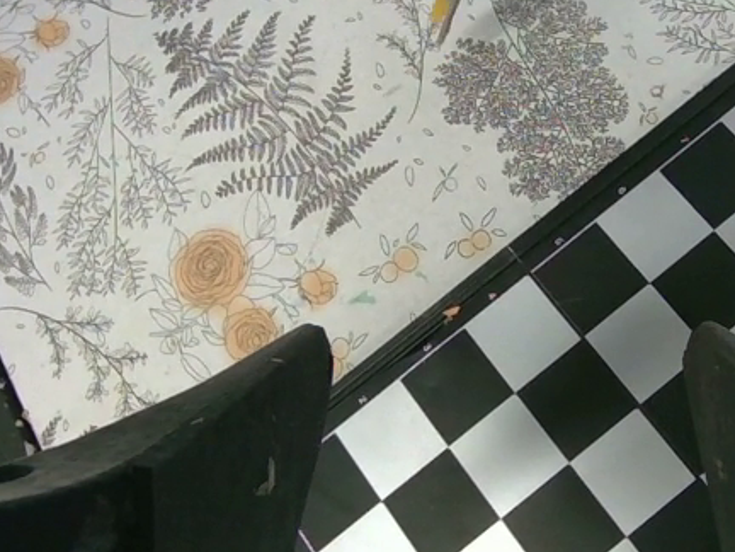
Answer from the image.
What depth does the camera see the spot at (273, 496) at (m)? 0.121 m
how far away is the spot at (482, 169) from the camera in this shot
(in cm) 34.7 cm
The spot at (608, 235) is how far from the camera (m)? 0.302 m
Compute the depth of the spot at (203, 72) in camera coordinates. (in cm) 40.6 cm
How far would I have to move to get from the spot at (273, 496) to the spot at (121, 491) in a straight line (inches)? 1.8 in
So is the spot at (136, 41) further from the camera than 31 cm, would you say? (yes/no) Yes
